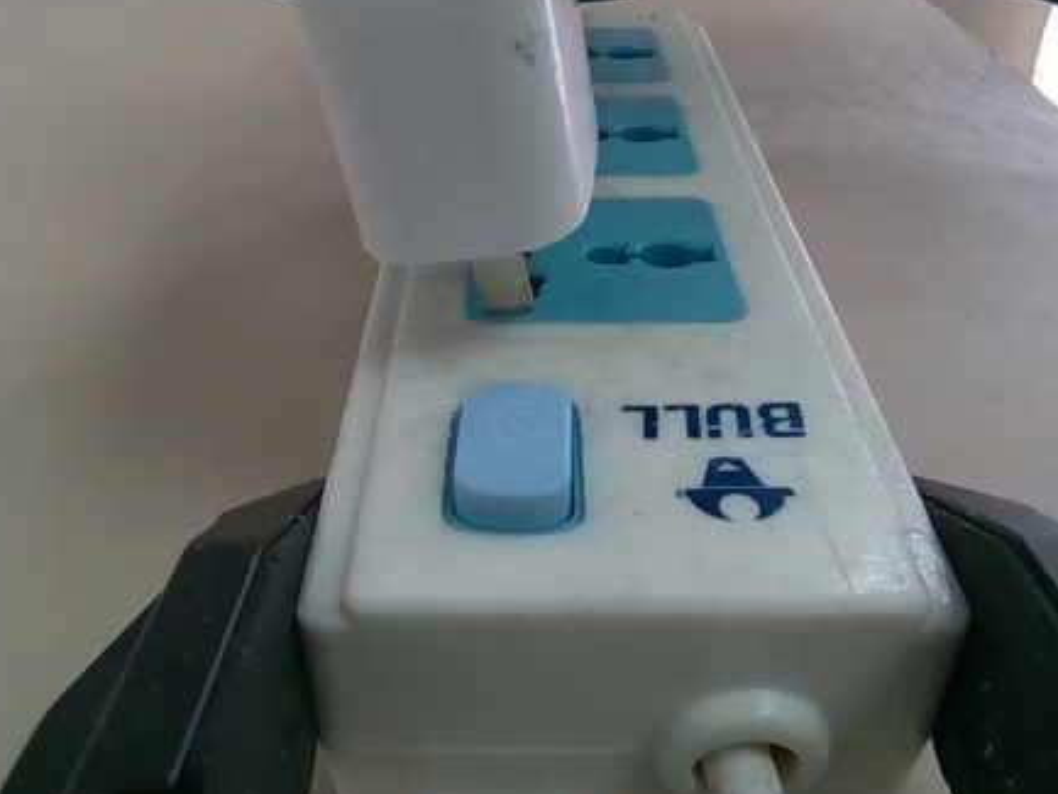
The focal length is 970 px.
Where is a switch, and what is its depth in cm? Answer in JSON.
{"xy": [516, 460], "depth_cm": 9.1}
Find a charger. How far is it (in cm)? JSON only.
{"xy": [443, 57], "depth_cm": 8.6}
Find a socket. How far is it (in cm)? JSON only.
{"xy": [638, 262], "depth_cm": 12.7}
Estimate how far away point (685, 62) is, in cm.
18.8
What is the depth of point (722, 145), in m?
0.160
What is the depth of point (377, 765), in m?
0.094
